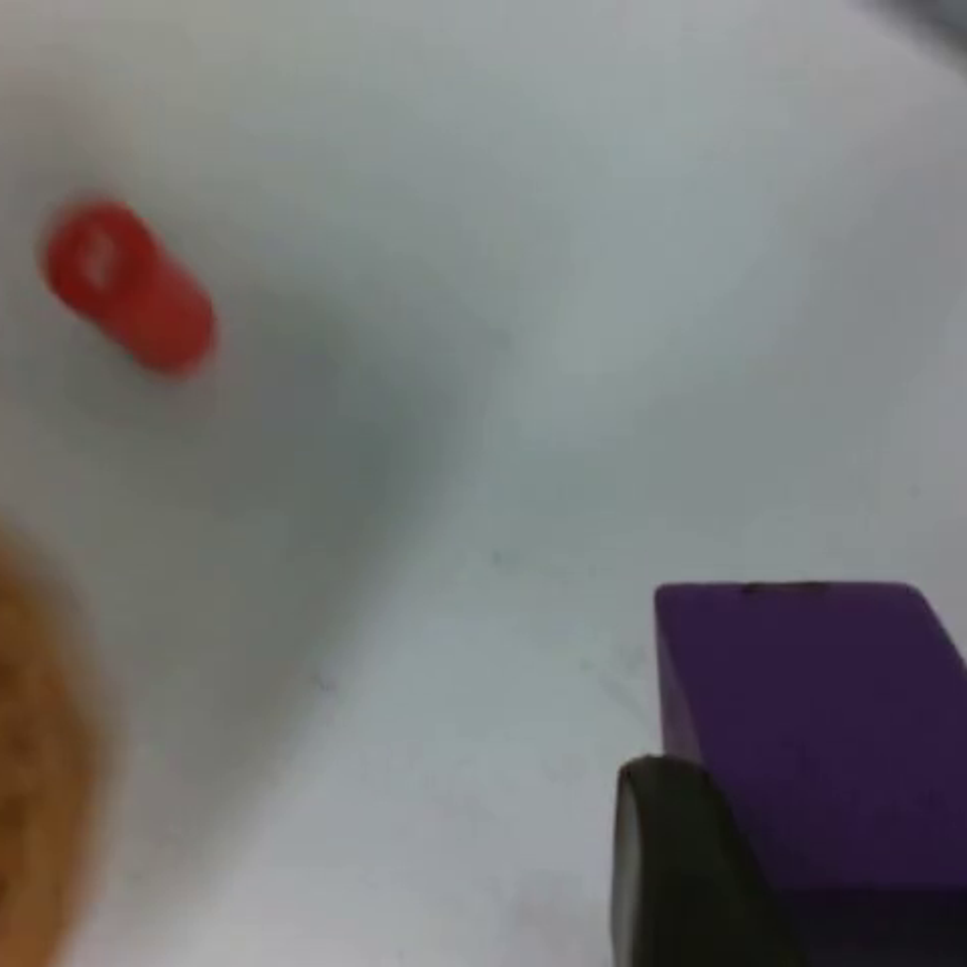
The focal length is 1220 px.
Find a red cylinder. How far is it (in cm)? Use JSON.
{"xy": [131, 289], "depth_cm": 33.8}
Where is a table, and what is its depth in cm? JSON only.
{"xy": [553, 303], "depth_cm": 39.8}
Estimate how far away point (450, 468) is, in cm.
39.0
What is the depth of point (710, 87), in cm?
40.7
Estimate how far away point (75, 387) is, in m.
0.404
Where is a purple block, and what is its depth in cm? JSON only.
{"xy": [835, 728], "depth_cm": 13.8}
